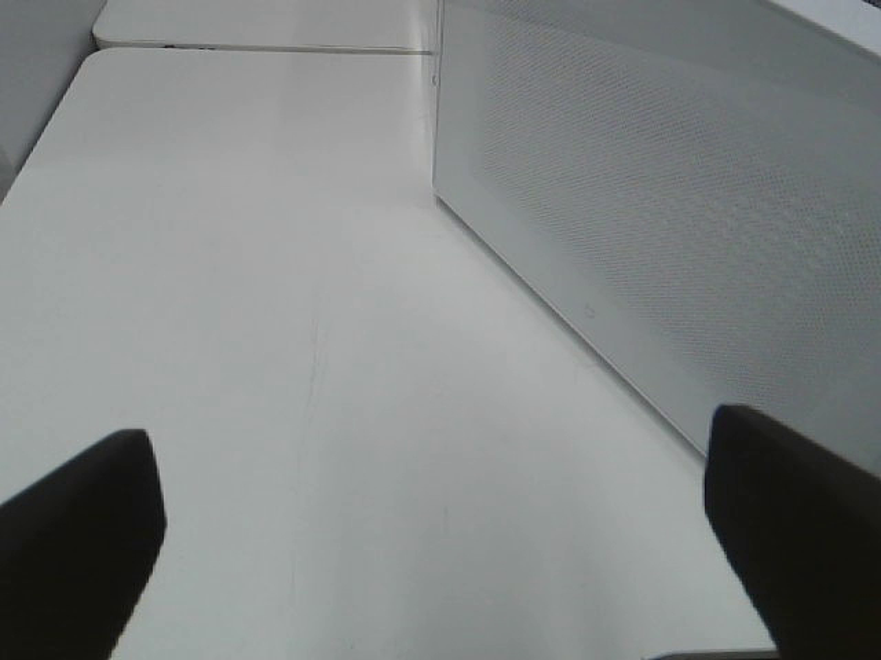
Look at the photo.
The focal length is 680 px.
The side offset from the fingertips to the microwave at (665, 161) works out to 12 centimetres right.
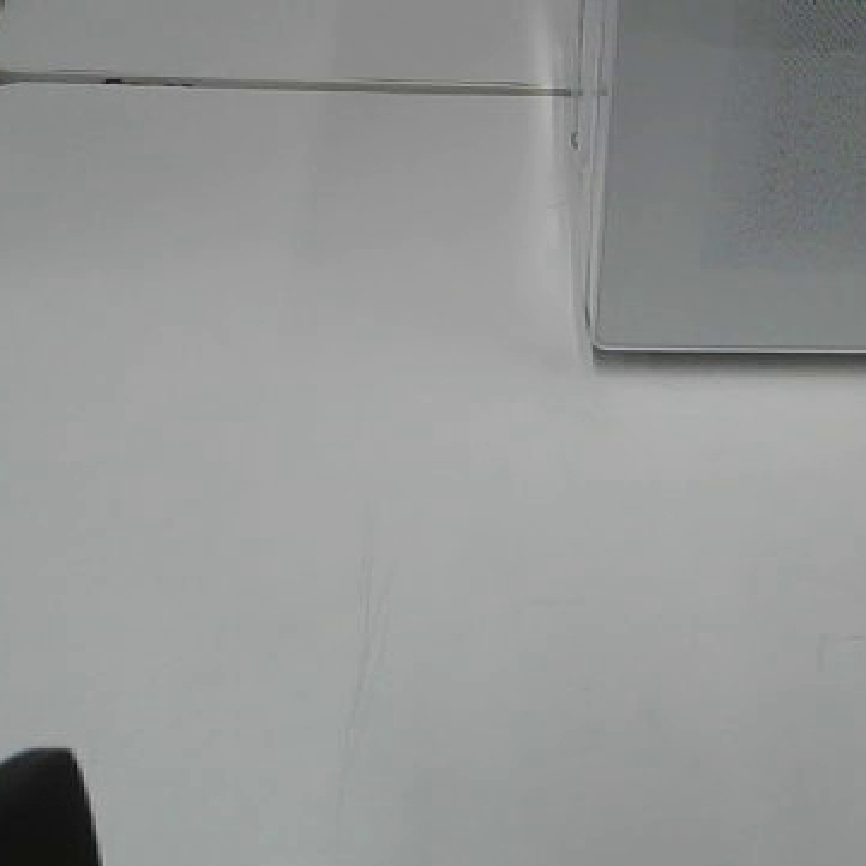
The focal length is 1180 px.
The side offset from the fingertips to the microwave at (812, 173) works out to 10 centimetres right.
